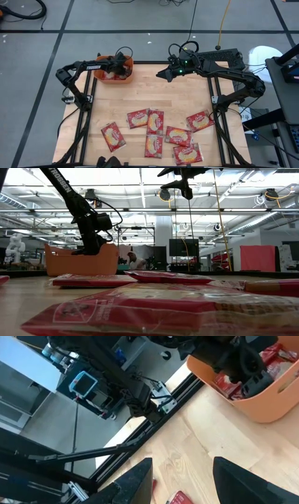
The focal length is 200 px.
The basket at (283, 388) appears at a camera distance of thirty-four centimetres.
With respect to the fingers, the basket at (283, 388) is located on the right.
